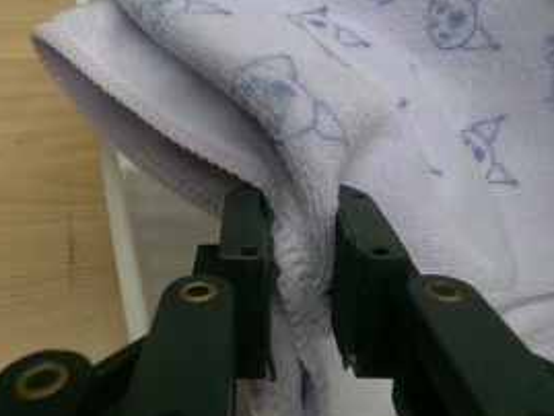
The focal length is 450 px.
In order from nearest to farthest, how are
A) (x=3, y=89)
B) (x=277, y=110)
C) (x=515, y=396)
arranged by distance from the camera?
(x=515, y=396), (x=277, y=110), (x=3, y=89)

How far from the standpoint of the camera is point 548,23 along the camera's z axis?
0.528 feet

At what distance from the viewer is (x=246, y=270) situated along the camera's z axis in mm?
78

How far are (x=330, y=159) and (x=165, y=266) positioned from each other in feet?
0.482

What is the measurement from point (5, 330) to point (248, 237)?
0.158m

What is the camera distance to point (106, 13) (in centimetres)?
10.6

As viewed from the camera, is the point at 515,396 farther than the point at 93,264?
No

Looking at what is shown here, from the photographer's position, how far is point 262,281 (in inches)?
3.08

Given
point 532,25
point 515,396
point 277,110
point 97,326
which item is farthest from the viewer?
point 97,326

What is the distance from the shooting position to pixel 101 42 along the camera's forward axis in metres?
0.099

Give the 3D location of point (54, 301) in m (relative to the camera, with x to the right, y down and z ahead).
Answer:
(-0.101, 0.042, 0.197)

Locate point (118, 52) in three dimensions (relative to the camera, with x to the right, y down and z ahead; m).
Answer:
(-0.036, -0.035, 0.098)

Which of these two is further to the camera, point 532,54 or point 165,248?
point 165,248

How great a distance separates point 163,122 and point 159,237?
0.464 feet

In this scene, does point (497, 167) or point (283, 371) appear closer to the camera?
point (283, 371)

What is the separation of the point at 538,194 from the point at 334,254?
11.9cm

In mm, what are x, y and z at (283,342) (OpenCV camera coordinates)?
(1, 28, 94)

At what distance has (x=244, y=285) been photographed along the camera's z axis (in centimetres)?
7.8

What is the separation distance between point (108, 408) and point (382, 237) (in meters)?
0.054

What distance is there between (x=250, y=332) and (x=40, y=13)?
0.324 meters

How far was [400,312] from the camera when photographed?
7.6cm

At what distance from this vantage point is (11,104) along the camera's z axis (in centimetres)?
25.5

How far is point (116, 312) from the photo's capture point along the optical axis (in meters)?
0.200
